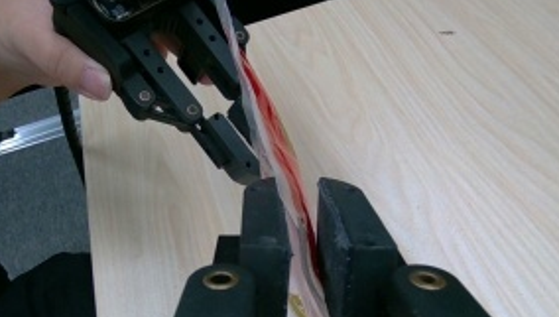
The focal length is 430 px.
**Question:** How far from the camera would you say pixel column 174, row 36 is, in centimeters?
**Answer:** Around 23.2 centimeters

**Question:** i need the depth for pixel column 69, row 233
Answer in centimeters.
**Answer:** Around 105.8 centimeters

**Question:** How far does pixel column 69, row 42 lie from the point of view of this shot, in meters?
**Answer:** Around 0.204 meters

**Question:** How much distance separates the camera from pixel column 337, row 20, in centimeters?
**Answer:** Around 47.8 centimeters

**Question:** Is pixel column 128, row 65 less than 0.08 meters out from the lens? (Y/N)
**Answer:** N

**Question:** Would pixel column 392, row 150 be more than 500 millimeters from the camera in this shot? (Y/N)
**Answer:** N

